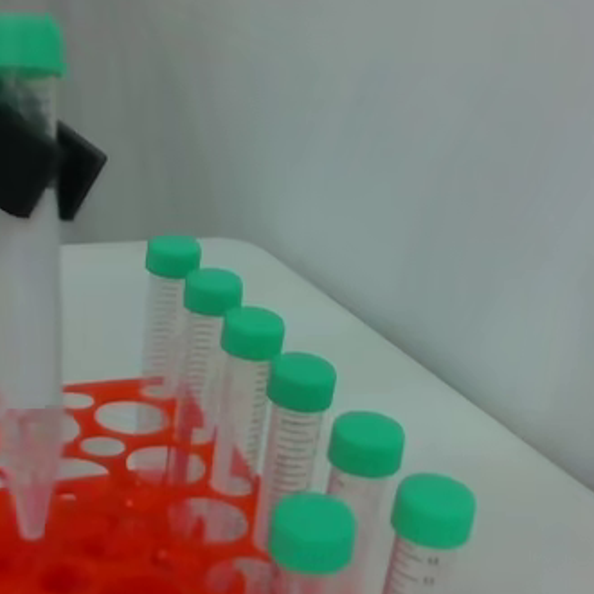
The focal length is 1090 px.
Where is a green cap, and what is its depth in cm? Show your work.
Location: (314, 524)
Edge pixels: (270, 528), (354, 539)
Size in pixels = √((354 - 270)² + (539 - 528)²) = 85 px
Actual size ≈ 1.9 cm
Depth = focal length × actual size / size in pixels = 1090 × 1.9 / 85 = 24.4 cm
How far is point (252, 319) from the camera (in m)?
0.352
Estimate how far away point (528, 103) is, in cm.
53.1
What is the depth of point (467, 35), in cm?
56.0
